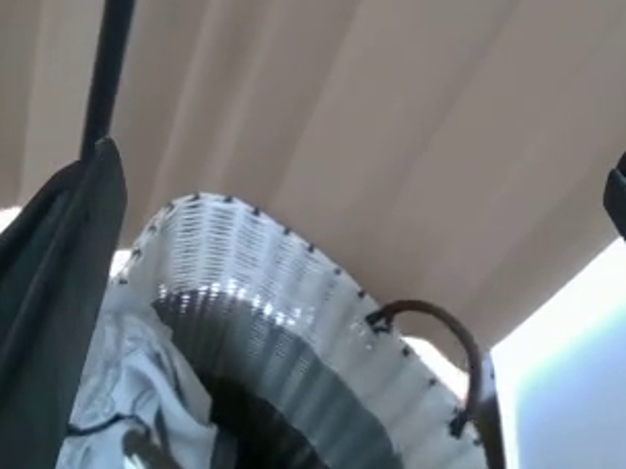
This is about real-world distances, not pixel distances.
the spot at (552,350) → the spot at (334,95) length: 51 cm
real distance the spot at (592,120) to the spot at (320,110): 38 cm
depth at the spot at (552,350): 102 cm
